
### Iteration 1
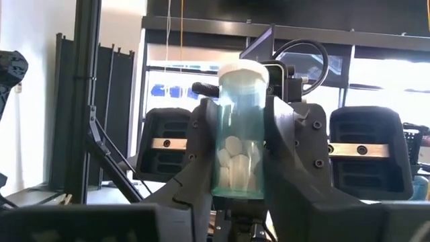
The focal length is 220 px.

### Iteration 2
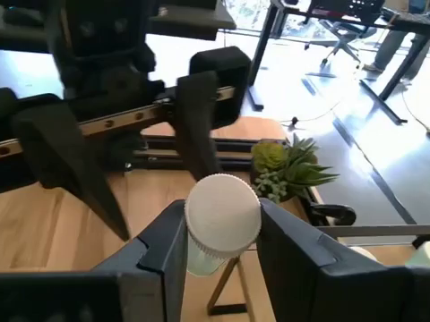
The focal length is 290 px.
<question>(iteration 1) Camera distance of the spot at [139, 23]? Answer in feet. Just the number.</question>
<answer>10.9</answer>

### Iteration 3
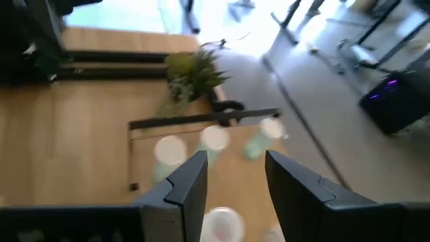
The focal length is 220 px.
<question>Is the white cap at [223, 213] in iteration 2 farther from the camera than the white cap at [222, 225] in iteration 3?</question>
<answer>no</answer>
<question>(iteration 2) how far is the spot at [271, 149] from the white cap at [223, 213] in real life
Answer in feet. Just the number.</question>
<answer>1.4</answer>
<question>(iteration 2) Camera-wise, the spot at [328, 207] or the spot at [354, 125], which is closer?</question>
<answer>spot at [328, 207]</answer>
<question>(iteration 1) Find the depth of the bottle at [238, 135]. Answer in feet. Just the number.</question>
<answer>0.3</answer>
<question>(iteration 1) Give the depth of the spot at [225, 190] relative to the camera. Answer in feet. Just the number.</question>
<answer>0.3</answer>
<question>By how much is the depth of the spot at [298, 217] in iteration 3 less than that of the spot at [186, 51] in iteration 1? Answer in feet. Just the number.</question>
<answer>11.1</answer>
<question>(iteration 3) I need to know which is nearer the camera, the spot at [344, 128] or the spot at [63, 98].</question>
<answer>spot at [63, 98]</answer>
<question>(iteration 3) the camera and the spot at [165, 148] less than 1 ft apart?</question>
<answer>yes</answer>
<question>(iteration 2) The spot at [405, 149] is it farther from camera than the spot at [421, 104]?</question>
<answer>no</answer>
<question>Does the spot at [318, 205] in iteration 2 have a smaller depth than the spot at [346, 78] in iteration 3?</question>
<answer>yes</answer>
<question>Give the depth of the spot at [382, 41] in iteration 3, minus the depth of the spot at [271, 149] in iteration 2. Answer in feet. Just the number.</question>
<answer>9.4</answer>
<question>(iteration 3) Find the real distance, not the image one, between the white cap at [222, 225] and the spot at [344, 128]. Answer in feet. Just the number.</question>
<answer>7.5</answer>
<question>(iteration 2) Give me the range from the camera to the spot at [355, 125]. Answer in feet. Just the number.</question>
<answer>8.4</answer>
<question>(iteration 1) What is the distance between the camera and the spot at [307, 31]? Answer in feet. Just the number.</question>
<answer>10.9</answer>
